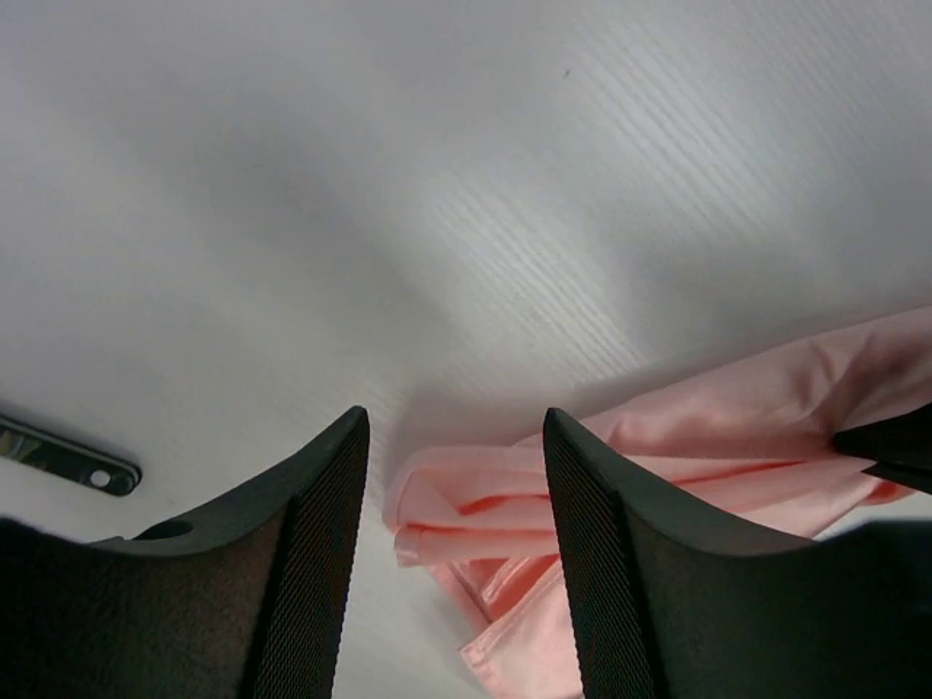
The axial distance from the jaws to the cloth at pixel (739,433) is 4.4 cm.
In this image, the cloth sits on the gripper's right.
